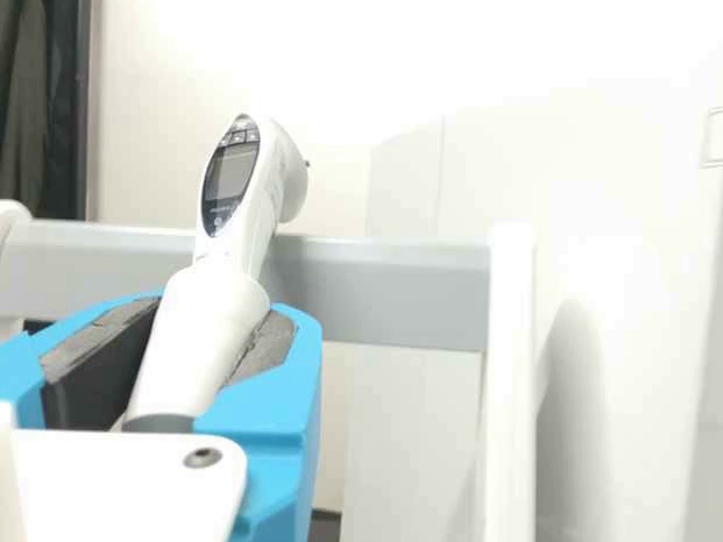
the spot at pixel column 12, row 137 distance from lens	100.5 cm
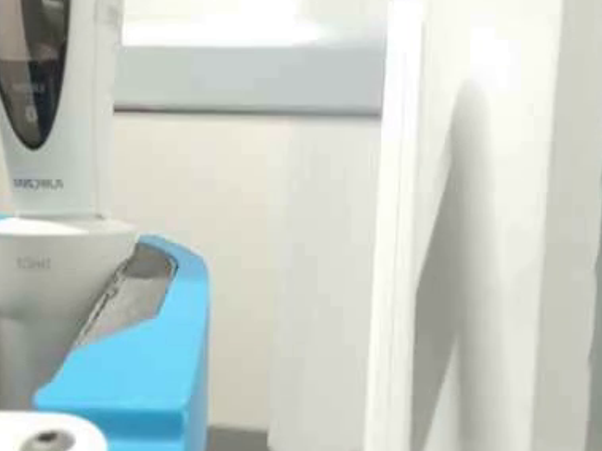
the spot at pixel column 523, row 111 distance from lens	34.3 cm
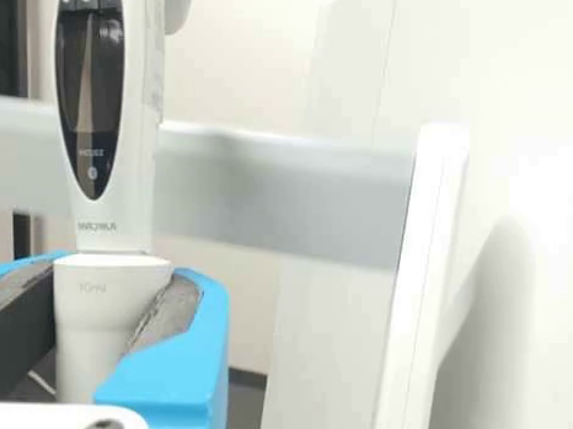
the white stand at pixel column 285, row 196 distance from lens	22.7 cm
